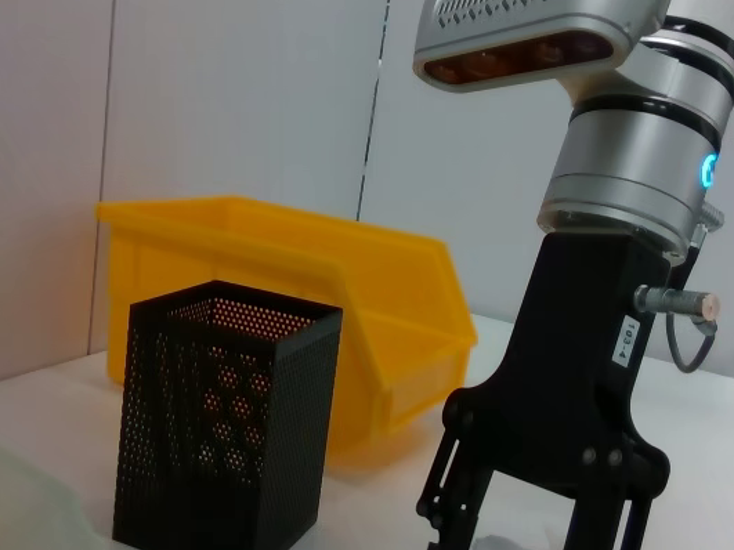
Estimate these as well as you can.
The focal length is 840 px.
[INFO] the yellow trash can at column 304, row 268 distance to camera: 45.6 centimeters
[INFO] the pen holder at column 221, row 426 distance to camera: 34.4 centimeters
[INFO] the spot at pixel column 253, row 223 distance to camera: 62.8 centimeters
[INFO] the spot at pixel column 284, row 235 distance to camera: 61.5 centimeters
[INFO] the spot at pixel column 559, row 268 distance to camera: 29.7 centimeters
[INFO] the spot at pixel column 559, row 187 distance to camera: 30.3 centimeters
